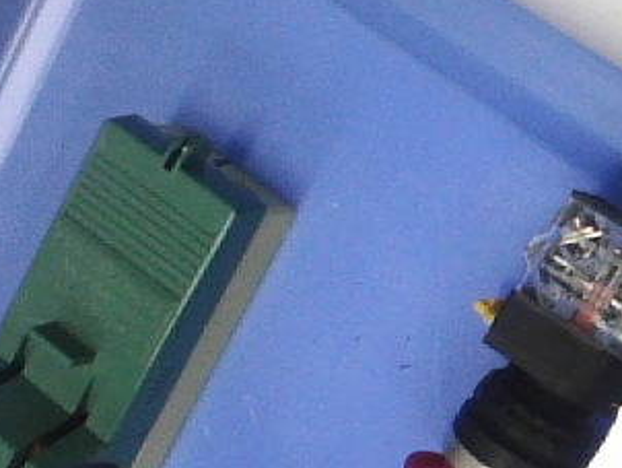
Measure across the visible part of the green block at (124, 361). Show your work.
Physical size ≈ 4.8 cm
Edges: (19, 291), (190, 405)
Apparent size = √((190 - 19)² + (405 - 291)²) = 206 px
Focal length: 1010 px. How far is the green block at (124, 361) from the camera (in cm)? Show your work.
Distance from the camera = focal length · physical size / apparent size = 1010 · 4.8 / 206 = 23.5 cm
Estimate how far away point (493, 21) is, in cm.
19.8
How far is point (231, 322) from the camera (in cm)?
24.8
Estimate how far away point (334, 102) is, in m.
0.239
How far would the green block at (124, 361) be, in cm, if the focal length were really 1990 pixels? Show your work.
Distance from the camera = focal length · physical size / apparent size = 1990 · 4.8 / 206 = 46.4 cm
